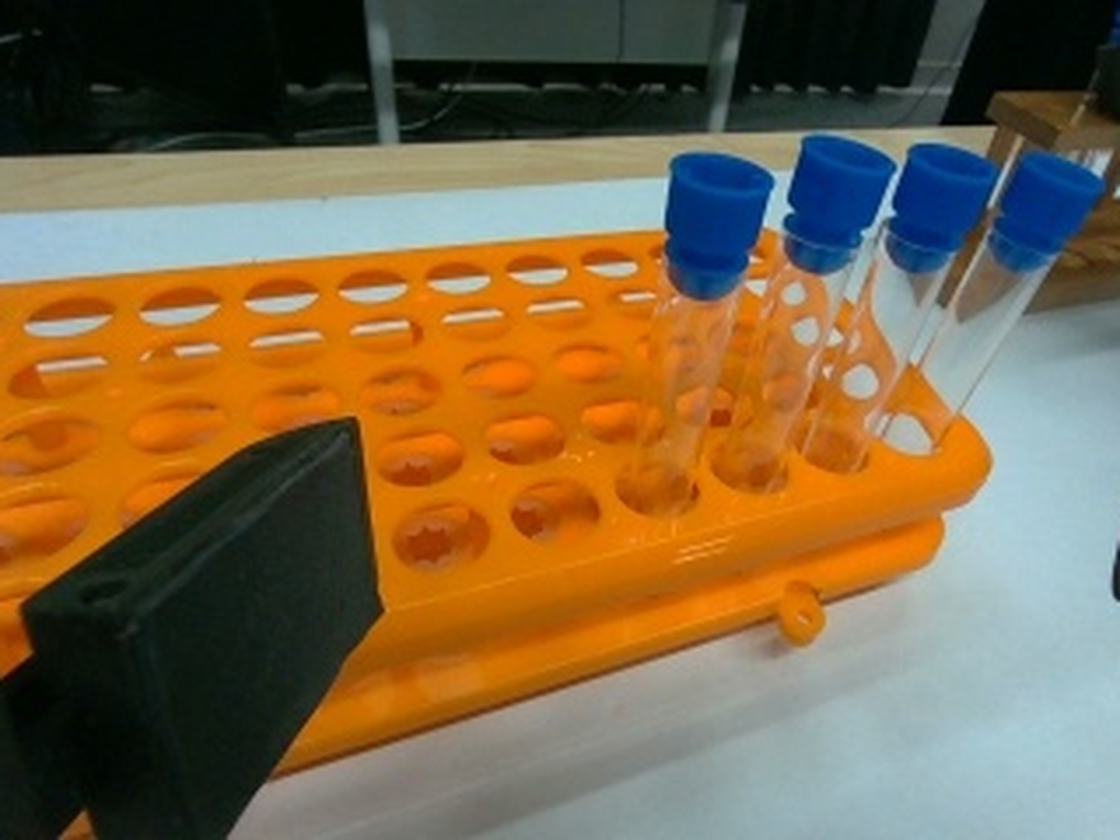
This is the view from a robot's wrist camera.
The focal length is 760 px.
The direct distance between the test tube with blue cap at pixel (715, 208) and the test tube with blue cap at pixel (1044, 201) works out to 0.070 meters.
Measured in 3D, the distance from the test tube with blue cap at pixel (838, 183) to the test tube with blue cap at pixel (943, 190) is 0.022 meters.
